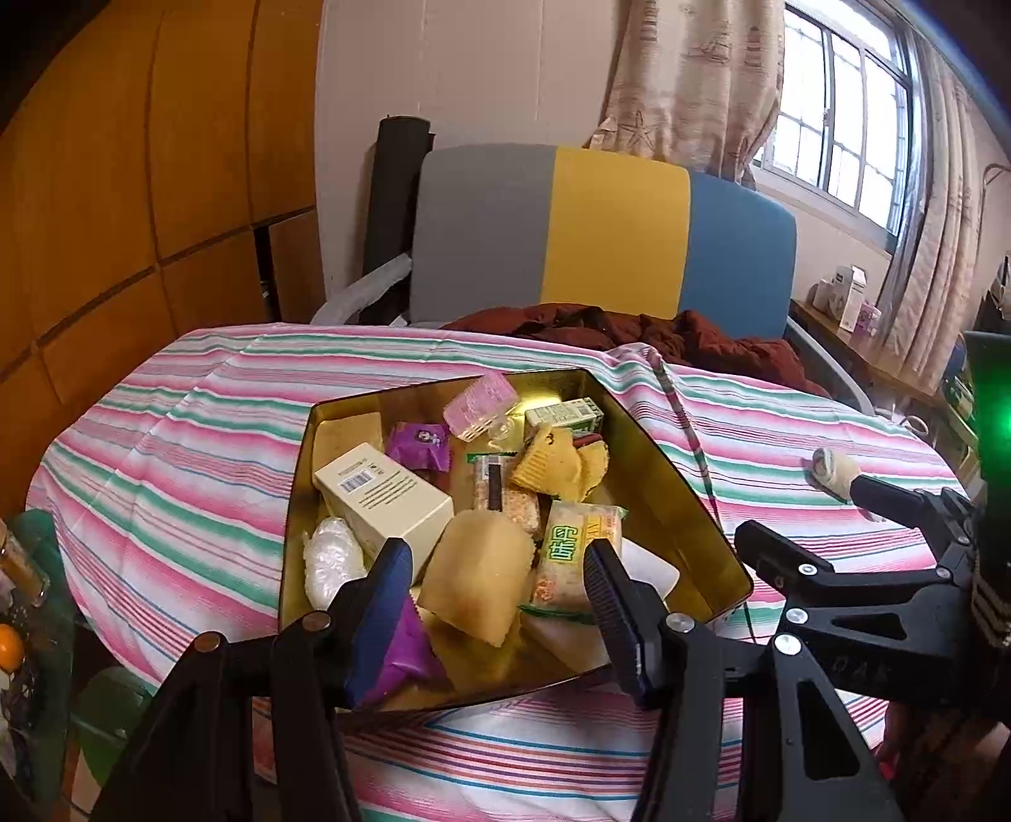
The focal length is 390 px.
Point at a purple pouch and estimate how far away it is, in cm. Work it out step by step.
Pixel: (419, 446)
Opposite edges: (387, 445), (449, 448)
Apparent size = sqrt((449 - 387)^2 + (448 - 445)^2) = 62 px
Actual size ≈ 5.5 cm
Depth = focal length * actual size / apparent size = 390 * 5.5 / 62 = 34.6 cm
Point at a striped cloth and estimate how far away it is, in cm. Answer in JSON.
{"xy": [166, 486], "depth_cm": 30.1}
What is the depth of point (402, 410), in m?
0.36
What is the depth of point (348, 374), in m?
0.47
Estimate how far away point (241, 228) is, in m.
0.83
